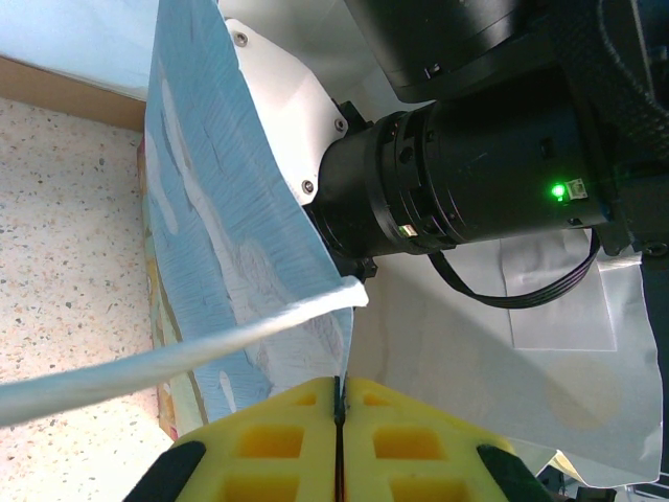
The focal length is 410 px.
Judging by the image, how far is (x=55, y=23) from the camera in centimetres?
24.1

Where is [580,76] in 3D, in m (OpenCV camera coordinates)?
(0.055, -0.039, 0.090)

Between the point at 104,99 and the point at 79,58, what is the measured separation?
0.092 feet

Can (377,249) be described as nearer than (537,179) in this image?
No

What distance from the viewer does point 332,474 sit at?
55mm

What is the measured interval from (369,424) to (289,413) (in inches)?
0.57

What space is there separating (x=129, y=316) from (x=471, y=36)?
11.14 inches

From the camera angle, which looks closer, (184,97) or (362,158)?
(184,97)

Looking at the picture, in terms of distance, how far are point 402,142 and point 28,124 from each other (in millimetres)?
272

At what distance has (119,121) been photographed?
29.7cm

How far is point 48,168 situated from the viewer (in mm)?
278

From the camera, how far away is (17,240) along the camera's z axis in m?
0.262

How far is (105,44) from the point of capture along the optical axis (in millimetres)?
255

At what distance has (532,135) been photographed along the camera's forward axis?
11.0 cm

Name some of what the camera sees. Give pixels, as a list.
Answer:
- thin paper wall (209, 251)
- white handle cord (209, 350)

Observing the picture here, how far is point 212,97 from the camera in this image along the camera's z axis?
0.371 ft

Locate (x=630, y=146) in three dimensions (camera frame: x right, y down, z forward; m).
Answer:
(0.066, -0.023, 0.090)
